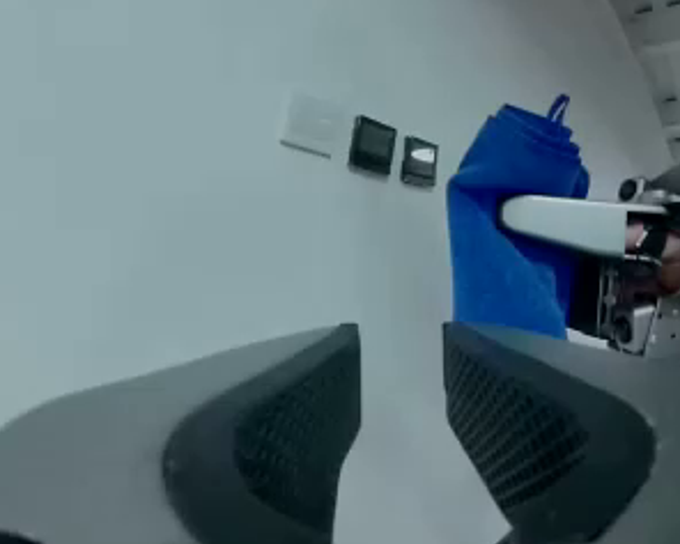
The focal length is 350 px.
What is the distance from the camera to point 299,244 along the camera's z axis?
21.48 inches

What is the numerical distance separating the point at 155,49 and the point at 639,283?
20.83 inches

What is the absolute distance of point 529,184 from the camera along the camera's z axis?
165mm

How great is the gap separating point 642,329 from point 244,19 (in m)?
0.561

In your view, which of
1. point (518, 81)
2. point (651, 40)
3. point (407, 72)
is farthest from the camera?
point (651, 40)

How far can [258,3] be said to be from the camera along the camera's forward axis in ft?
1.345

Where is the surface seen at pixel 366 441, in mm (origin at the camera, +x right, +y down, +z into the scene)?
(45, 341, 707)

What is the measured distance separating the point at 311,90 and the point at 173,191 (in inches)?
10.41

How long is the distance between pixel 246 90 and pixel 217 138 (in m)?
0.084

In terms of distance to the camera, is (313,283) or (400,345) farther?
(400,345)

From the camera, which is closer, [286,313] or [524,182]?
[524,182]

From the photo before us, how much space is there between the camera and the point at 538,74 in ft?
3.456

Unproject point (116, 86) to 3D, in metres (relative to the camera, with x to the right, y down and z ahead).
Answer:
(-0.275, -0.198, 0.341)

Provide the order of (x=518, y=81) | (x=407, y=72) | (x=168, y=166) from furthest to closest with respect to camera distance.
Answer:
(x=518, y=81) → (x=407, y=72) → (x=168, y=166)

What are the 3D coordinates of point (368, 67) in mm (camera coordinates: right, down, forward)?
(47, -375, 563)

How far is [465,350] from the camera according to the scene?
0.345 ft

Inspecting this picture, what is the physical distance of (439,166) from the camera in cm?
73.7

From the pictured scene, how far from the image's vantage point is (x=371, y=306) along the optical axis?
66.2cm

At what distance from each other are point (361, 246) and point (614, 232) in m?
0.486

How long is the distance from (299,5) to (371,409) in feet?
2.460

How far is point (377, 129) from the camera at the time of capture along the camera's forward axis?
1.963 feet

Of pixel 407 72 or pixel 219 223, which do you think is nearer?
pixel 219 223

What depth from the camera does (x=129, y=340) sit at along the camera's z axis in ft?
1.377
